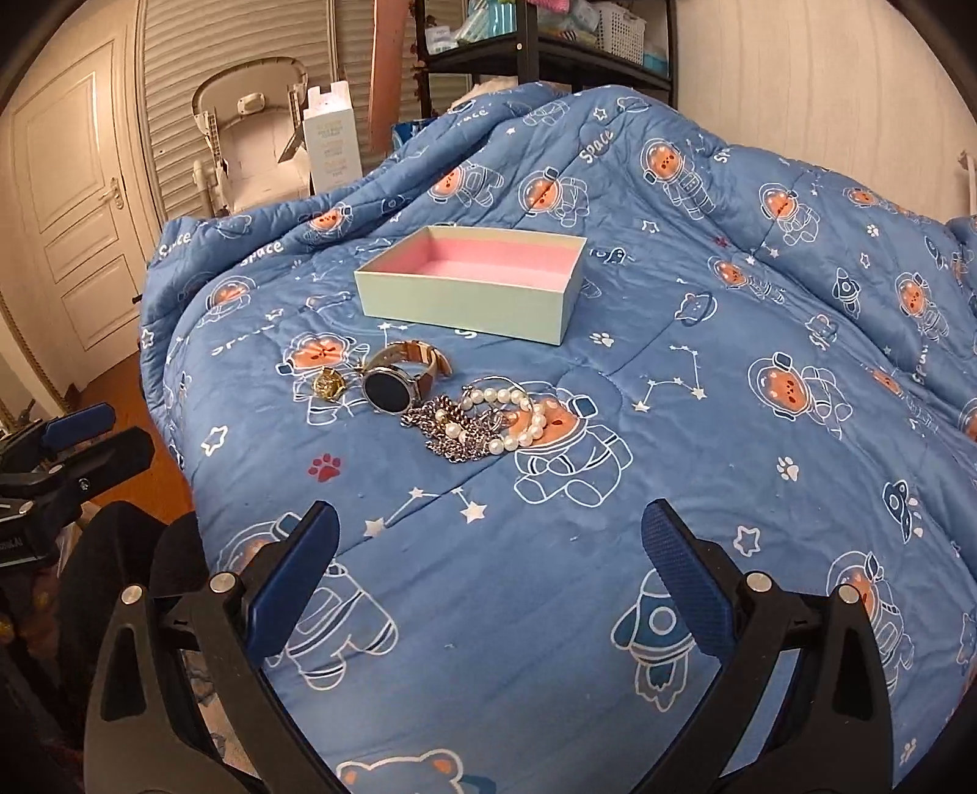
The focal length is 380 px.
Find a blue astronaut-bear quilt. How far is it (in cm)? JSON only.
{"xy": [764, 360], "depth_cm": 27.8}
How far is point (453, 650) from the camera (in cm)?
13.4
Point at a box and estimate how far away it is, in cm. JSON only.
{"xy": [330, 142], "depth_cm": 63.0}
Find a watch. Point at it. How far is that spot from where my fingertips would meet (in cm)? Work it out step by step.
Where the fingertips would meet: pixel (490, 497), depth ~ 12.9 cm
Watch: pixel (391, 389), depth ~ 25.1 cm
Forward = object depth - fingertip depth = 25.1 - 12.9 = 12.2 cm
Right of the fingertips ~ -6.7 cm
Down from the fingertips ~ -3.9 cm
Straight-line distance = sqrt(forward**2 + right**2 + down**2) = sqrt(12.2**2 + (-6.7)**2 + (-3.9)**2) = 14.5 cm
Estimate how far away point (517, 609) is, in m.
0.150
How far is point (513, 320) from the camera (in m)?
0.307
